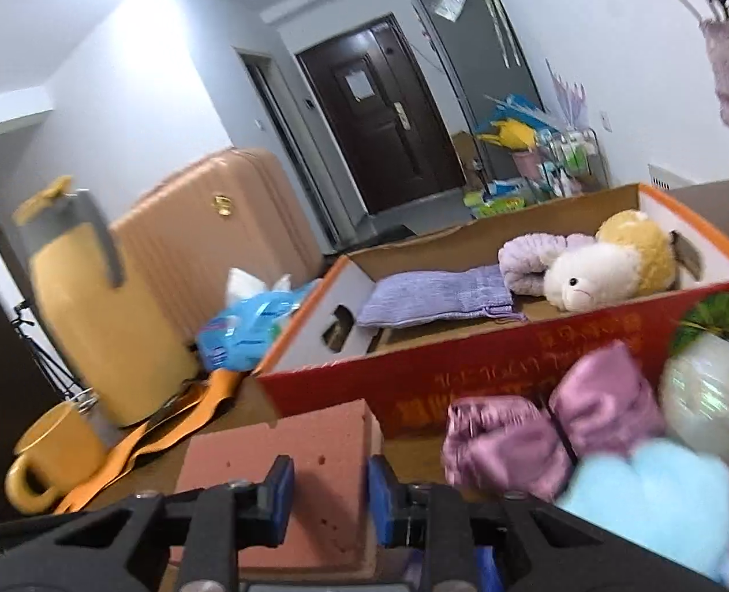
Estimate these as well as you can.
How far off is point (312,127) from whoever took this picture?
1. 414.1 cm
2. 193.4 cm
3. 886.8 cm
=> 1.
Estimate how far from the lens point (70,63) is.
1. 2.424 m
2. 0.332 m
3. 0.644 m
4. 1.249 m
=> 1.
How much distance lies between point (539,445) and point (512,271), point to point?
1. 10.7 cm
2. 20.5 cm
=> 2.
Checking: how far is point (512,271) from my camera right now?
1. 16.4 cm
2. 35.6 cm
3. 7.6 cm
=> 2.
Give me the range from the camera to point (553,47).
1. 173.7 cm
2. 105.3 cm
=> 1.
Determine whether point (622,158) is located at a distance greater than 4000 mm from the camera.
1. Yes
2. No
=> 2.
